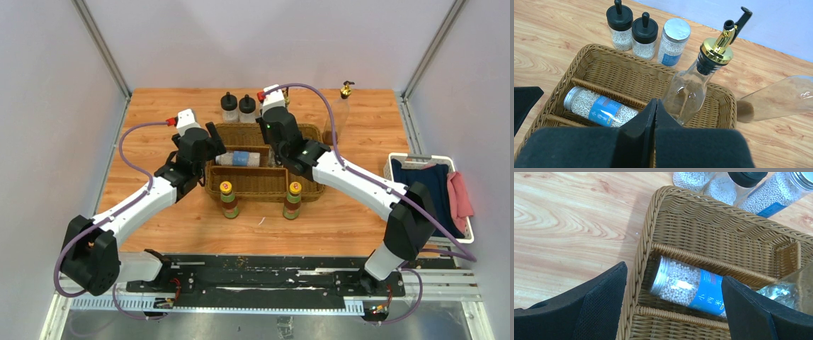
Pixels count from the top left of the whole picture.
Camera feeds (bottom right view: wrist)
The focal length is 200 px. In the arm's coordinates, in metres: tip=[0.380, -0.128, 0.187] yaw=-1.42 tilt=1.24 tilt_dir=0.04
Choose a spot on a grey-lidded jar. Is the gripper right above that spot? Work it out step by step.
Grey-lidded jar: pixel (689, 286)
Going straight down, the gripper lands at: (641, 301)
Gap right in the picture ≈ 0.053 m
Gap up in the picture ≈ 0.016 m
Picture right, in the arm's axes = (cos(yaw), sin(yaw)) = (cos(-1.42), sin(-1.42)) = (0.150, -0.989)
Picture up, in the arm's axes = (-sin(yaw), cos(yaw)) = (0.989, 0.150)
Move = gap right * picture right + gap up * picture up = 0.053 * (0.150, -0.989) + 0.016 * (0.989, 0.150) = (0.024, -0.050) m
Goal = tip + move = (0.380, -0.128) + (0.024, -0.050) = (0.404, -0.178) m
Distance to move = sqrt(0.024^2 + (-0.050)^2) = 0.055 m
Lined up (within 0.02 m)? 0.055 >= 0.02, so no
